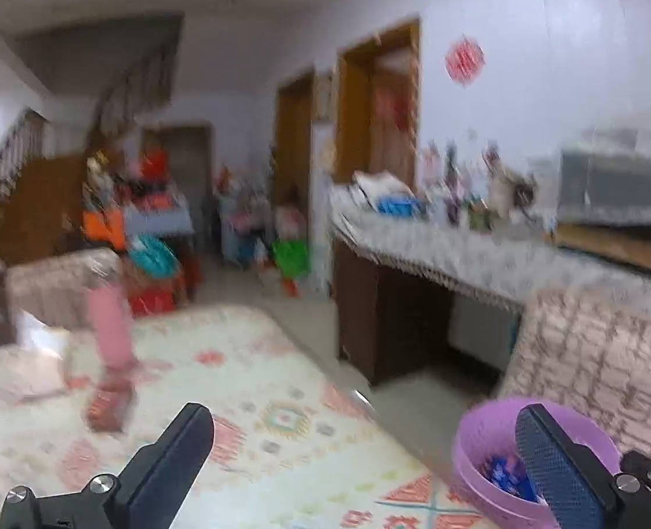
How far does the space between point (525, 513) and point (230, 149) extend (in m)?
5.17

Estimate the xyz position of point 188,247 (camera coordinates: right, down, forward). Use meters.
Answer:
(-1.285, -0.183, 3.174)

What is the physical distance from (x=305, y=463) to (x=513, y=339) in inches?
47.52

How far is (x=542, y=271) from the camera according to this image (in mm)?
862

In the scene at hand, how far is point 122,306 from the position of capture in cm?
53.5

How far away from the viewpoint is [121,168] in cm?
294.3

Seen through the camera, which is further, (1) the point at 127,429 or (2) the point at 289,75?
(2) the point at 289,75

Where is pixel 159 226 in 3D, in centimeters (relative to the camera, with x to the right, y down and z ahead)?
(-139.5, -34.1, 277.0)

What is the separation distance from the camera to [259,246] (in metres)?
4.08

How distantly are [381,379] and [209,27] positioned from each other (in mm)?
4355

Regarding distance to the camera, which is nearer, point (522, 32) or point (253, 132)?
point (522, 32)

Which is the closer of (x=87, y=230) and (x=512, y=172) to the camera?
(x=512, y=172)

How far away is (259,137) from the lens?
455.5cm

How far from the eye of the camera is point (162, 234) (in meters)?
2.79

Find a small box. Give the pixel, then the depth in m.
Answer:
(106,409), 0.380 m

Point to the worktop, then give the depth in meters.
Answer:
(274,496), 0.294 meters

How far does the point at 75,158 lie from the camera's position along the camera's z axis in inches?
105.98

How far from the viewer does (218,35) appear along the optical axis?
145.14 inches

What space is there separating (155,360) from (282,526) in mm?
400
